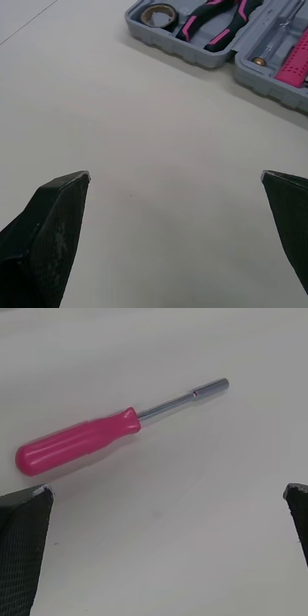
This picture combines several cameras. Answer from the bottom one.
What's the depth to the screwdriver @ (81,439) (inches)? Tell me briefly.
The distance from the camera to the screwdriver @ (81,439) is 8.7 inches.
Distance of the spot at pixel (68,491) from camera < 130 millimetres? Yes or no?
No.
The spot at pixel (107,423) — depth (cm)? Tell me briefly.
Along the camera's viewing axis, the spot at pixel (107,423) is 22.9 centimetres out.
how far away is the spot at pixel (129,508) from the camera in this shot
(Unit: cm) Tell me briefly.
The depth of the spot at pixel (129,508) is 24.4 centimetres.
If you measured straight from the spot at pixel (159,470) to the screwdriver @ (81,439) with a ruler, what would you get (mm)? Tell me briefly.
The estimated distance from the screwdriver @ (81,439) to the spot at pixel (159,470) is 65 millimetres.
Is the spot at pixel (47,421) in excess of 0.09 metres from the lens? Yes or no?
Yes.
